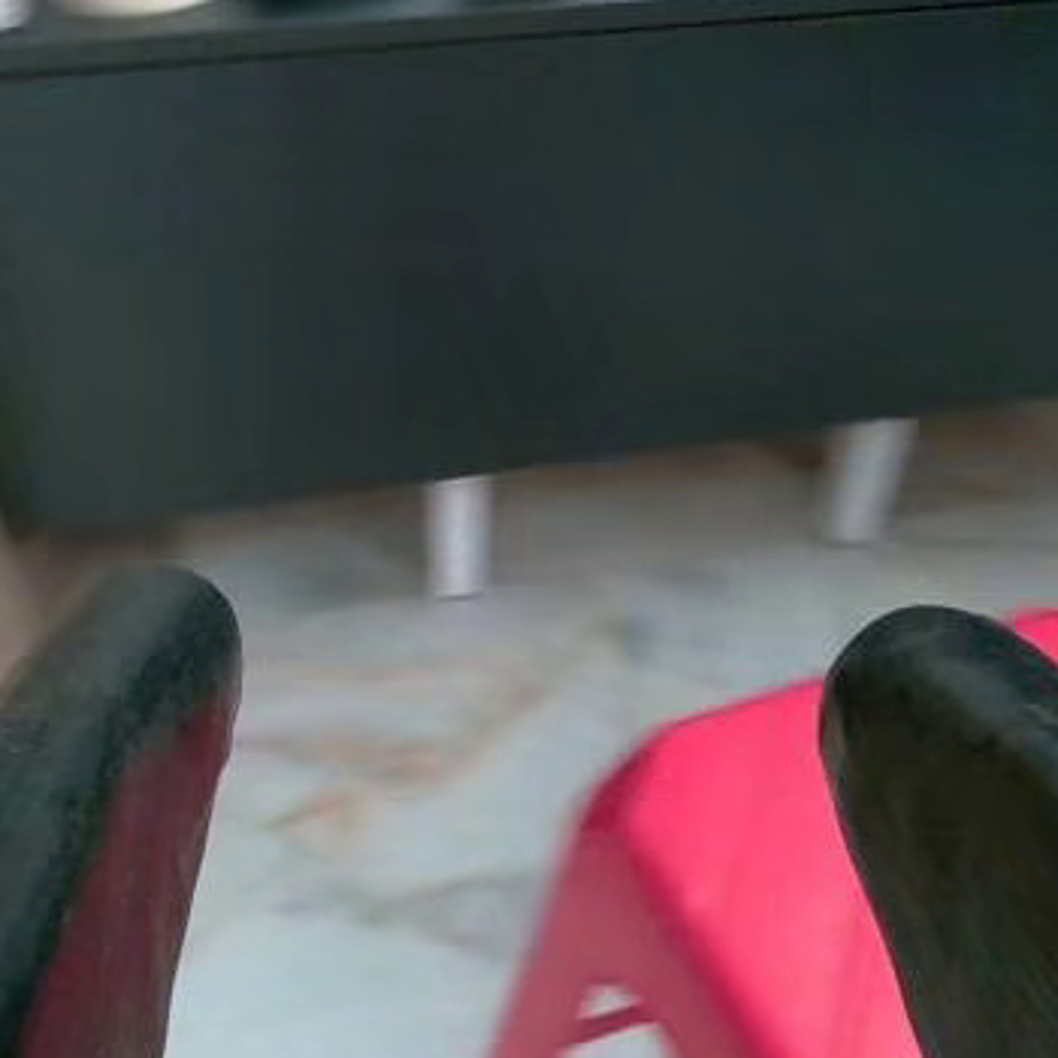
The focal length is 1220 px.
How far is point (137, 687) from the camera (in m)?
0.079
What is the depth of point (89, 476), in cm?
87.5
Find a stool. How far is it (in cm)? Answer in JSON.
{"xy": [708, 896], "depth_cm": 41.5}
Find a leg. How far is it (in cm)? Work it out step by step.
Pixel: (869, 448)
Edges: (825, 470), (896, 485)
Size in pixels = √((896 − 825)² + (485 − 470)²) = 73 px
Real size ≈ 6.8 cm
Distance from the camera = focal length × real size / size in pixels = 1220 × 6.8 / 73 = 113.6 cm
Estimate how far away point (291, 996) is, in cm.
86.8
